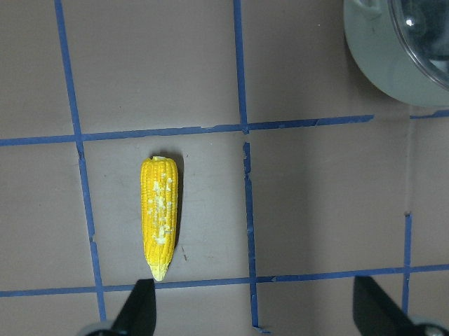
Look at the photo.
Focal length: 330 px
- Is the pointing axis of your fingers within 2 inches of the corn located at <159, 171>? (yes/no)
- no
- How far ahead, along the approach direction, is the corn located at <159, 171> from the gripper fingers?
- 0.278 metres
